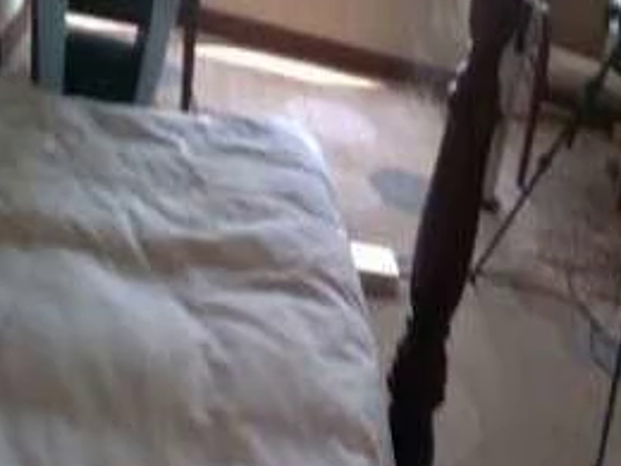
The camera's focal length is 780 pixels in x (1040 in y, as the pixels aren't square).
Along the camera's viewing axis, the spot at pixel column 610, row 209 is 3.67 meters out.
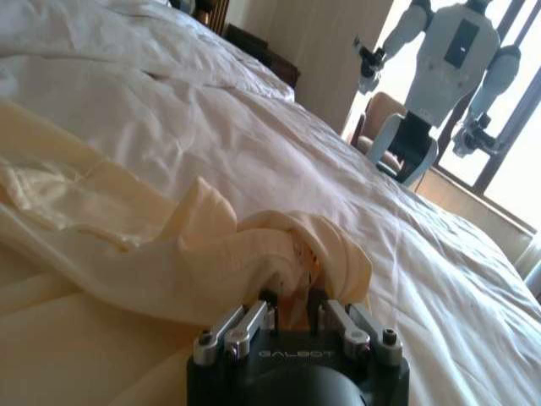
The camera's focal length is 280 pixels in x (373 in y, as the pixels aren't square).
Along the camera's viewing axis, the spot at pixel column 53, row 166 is 0.28 meters out.
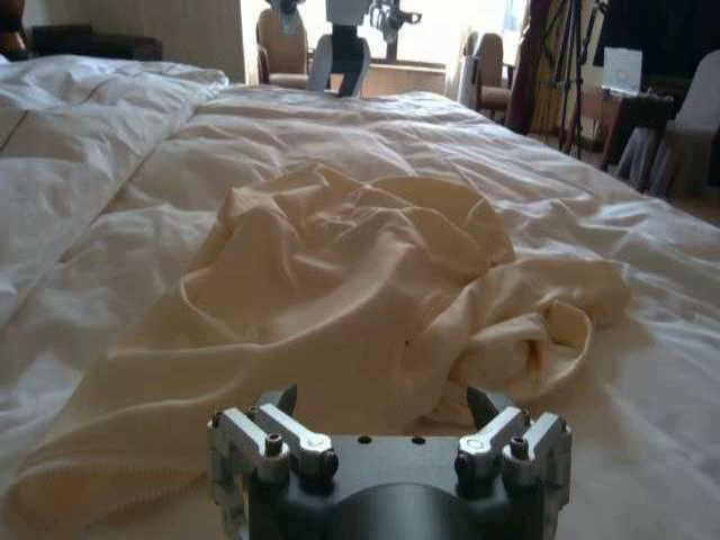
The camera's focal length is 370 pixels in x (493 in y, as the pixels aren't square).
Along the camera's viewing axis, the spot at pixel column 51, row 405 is 0.29 meters out.
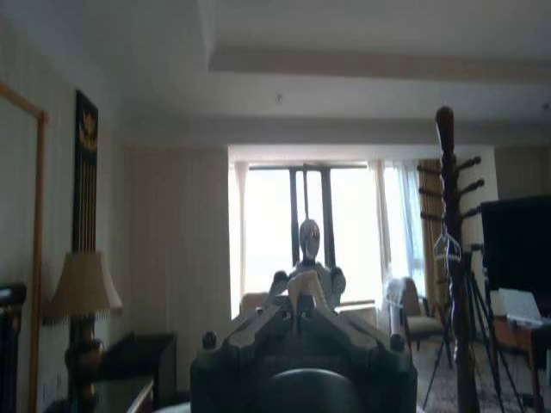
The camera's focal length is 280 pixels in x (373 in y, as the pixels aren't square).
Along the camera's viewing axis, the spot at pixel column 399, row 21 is 2.31 meters out.
